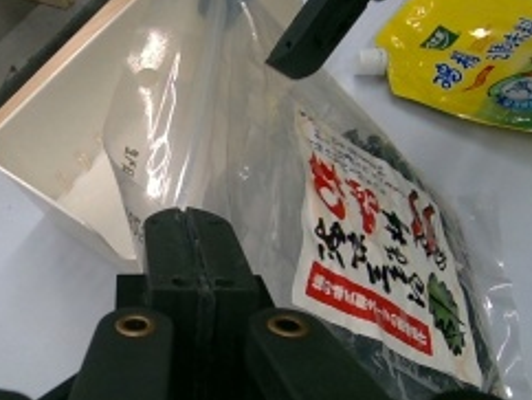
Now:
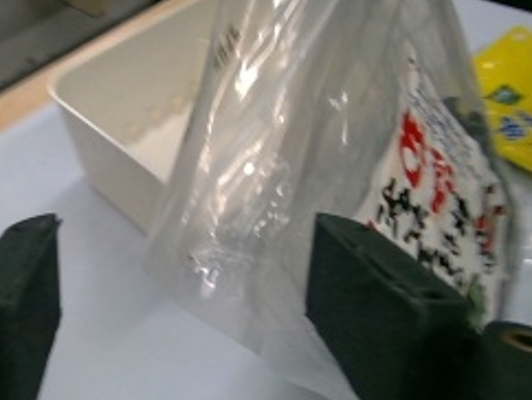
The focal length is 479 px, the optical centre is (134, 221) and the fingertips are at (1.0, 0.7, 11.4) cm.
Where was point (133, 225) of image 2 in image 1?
[96, 254]
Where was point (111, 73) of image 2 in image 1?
[43, 119]
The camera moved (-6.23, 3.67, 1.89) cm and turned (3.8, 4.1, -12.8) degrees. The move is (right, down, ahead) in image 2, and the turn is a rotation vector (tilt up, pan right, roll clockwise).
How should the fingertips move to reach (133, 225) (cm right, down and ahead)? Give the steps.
Same point in image 1: (96, 254)
Lens distortion: small
Corrected for the turn = (96, 254) rotated by (-3.8, -4.1, 12.8) degrees = (51, 273)
Shift in x = 51 - 133 = -82 px
Pixels from centre = 51 - 134 = -83 px
Depth = (focal length * move right - pixels from centre * move ahead) / shift = (479 * (-6.23) - (-83) * 1.89) / (-82) = (-2984.17 - (-156.87)) / (-82) = -2827.3 / (-82) = 34.5 cm
Right of the camera = (x - centre x) * depth / focal length = (133 - 134) * 34.5 / 479 = -0.1 cm
Down from the camera = (y - centre y) * depth / focal length = (225 - 221) * 34.5 / 479 = 0.3 cm
Offset = (right, down, depth) - fingertips = (-0.1, 0.3, 34.5) - (1.0, 0.7, 11.4) = (-1.1, -0.4, 23.1) cm
Is that point where the fingertips would close? no
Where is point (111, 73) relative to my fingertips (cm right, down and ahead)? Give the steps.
Same point in image 1: (43, 119)
Lens distortion: small
Corrected for the turn = (43, 119) rotated by (-3.8, -4.1, 12.8) degrees = (30, 129)
Shift in x = 30 - 111 = -81 px
Pixels from centre = 30 - 134 = -104 px
Depth = (focal length * move right - pixels from centre * move ahead) / shift = (479 * (-6.23) - (-104) * 1.89) / (-81) = (-2984.17 - (-196.56)) / (-81) = -2787.61 / (-81) = 34.4 cm
Right of the camera = (x - centre x) * depth / focal length = (111 - 134) * 34.4 / 479 = -1.7 cm
Down from the camera = (y - centre y) * depth / focal length = (73 - 221) * 34.4 / 479 = -10.6 cm
Offset = (right, down, depth) - fingertips = (-1.7, -10.6, 34.4) - (1.0, 0.7, 11.4) = (-2.7, -11.3, 23.0) cm
Is that point where the fingertips would close? no
